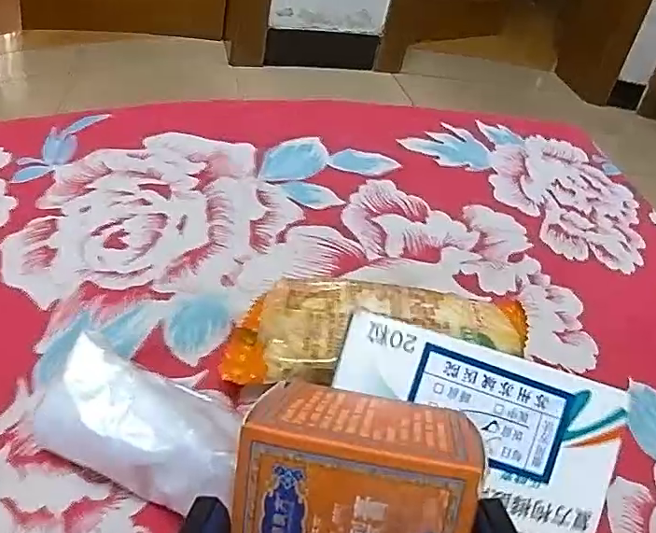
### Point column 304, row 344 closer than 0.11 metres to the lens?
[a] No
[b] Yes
a

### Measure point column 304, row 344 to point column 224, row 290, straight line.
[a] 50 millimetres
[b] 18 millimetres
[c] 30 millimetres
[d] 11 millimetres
a

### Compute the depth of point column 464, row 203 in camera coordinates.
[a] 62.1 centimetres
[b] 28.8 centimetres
b

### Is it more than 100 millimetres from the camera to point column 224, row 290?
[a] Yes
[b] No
a

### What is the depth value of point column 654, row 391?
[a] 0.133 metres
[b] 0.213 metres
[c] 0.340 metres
b

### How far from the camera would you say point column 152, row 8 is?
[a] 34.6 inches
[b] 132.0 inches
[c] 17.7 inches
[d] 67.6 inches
d

